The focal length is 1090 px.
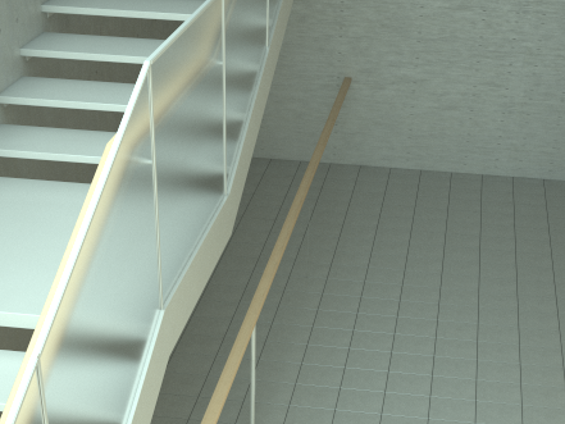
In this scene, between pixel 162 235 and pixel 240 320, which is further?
pixel 240 320

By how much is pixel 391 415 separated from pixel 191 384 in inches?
57.2

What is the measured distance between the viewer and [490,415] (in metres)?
7.57

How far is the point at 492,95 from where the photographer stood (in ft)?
40.1

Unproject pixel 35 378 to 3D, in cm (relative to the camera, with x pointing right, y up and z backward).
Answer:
(-77, -49, -343)

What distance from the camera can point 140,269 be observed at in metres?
4.67

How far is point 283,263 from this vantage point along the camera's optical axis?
33.0 ft

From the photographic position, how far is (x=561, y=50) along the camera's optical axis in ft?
39.3

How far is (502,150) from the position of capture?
40.6 feet

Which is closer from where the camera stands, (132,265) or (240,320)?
(132,265)

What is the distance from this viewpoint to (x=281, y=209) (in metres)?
11.3

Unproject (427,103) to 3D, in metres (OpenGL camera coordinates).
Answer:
(1.49, 1.03, -12.34)

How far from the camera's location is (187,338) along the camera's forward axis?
8.58 meters

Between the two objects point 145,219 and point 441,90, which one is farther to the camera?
point 441,90

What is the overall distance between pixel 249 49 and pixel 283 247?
1.49 metres

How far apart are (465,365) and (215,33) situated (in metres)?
3.40

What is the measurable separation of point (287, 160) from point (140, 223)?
26.6 ft

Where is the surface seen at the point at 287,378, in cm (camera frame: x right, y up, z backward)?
(4, -114, -802)

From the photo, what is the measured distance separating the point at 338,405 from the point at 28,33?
309 cm

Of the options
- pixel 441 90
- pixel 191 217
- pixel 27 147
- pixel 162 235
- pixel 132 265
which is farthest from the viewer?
pixel 441 90

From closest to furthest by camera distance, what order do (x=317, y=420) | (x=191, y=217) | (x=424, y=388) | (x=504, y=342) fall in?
1. (x=191, y=217)
2. (x=317, y=420)
3. (x=424, y=388)
4. (x=504, y=342)

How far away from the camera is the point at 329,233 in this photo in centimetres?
1074

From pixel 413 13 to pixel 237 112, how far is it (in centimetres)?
574
